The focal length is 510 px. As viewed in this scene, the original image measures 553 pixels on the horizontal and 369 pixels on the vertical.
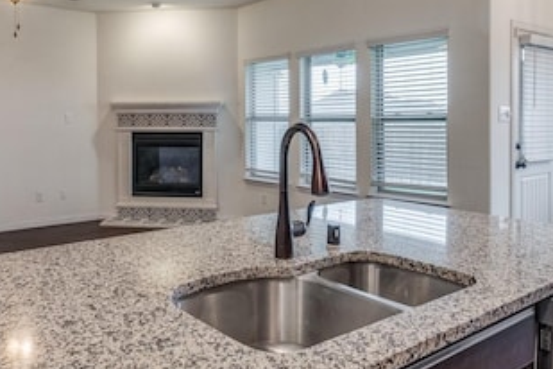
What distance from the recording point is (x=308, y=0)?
5.35m

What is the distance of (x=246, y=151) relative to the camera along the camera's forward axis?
6.41 m

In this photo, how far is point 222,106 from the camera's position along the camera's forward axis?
6.37 metres

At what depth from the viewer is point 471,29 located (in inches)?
161

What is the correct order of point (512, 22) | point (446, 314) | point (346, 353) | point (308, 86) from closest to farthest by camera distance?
1. point (346, 353)
2. point (446, 314)
3. point (512, 22)
4. point (308, 86)

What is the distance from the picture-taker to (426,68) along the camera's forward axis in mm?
4487

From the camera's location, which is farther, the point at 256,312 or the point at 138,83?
the point at 138,83

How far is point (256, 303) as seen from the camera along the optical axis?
1.56 meters

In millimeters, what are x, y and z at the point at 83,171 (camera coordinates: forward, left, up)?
(6485, 2579, 188)

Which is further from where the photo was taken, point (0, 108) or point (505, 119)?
point (0, 108)

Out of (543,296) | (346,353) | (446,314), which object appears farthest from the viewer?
(543,296)

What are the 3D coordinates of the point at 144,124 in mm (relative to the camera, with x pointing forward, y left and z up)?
(6487, 1768, 802)

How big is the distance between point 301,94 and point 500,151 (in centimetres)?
217

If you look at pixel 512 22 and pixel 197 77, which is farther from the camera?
pixel 197 77

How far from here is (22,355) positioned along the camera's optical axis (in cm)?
94

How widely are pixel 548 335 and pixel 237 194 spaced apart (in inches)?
203

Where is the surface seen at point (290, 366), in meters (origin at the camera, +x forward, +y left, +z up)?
(0.94, -0.02, -0.32)

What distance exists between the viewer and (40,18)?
19.3 ft

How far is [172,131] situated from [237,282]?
16.9ft

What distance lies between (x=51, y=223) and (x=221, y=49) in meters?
3.10

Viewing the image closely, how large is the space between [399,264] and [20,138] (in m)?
5.61

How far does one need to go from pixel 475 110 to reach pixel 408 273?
113 inches

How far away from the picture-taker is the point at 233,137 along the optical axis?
21.1 ft
